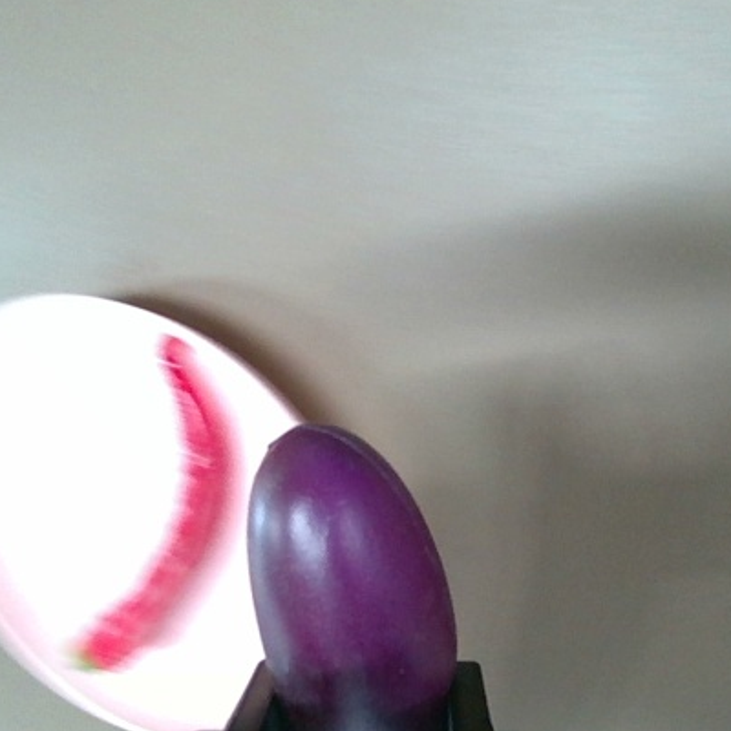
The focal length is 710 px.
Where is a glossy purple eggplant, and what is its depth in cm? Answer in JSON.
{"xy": [355, 613], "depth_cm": 12.8}
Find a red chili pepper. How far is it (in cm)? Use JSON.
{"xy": [123, 631], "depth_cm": 31.7}
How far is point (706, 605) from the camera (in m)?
0.244
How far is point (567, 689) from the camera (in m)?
0.272
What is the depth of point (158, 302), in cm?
26.7
